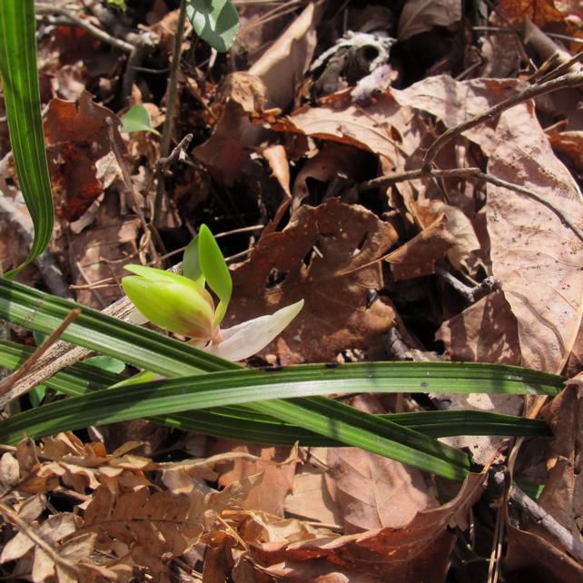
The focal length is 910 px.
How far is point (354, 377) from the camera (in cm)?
25.2
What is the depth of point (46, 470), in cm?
23.2
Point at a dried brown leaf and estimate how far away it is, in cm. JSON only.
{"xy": [375, 548], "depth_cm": 25.6}
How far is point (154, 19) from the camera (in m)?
0.397
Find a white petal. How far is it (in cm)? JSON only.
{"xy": [253, 334], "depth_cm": 25.6}
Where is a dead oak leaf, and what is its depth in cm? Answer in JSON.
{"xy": [320, 279], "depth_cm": 31.0}
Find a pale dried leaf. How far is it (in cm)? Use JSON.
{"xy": [374, 489], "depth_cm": 27.9}
